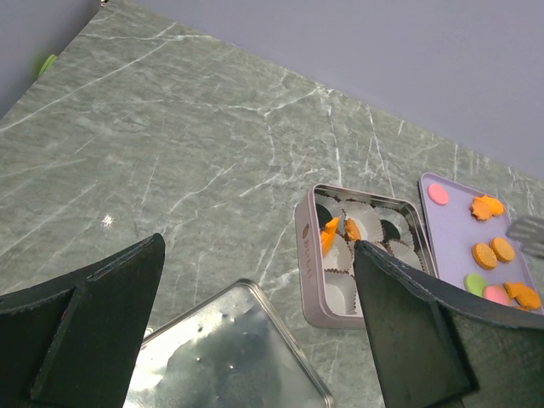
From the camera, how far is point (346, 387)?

The camera is 389 mm from point (346, 387).

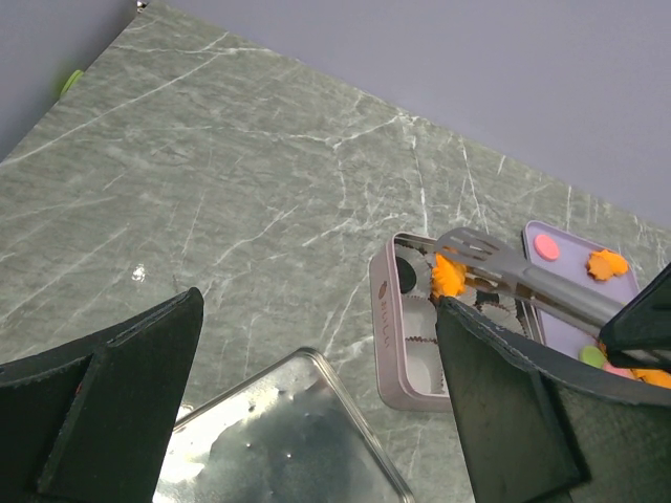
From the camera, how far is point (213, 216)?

The camera is 452 mm from point (213, 216).

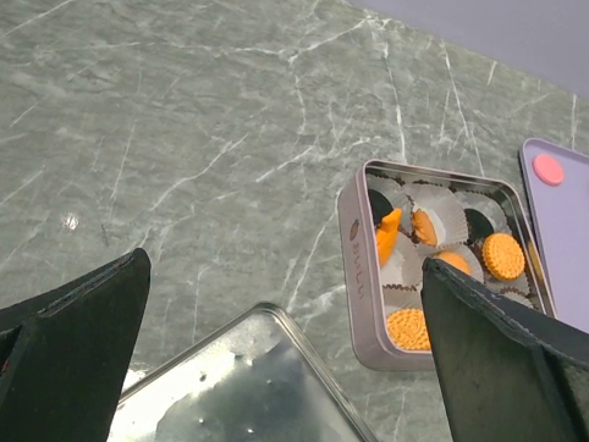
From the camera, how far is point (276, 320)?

The camera is 401 mm from point (276, 320).

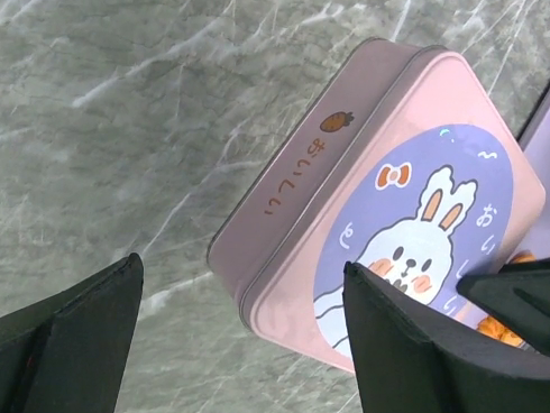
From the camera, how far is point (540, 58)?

The camera is 346 mm from point (540, 58).

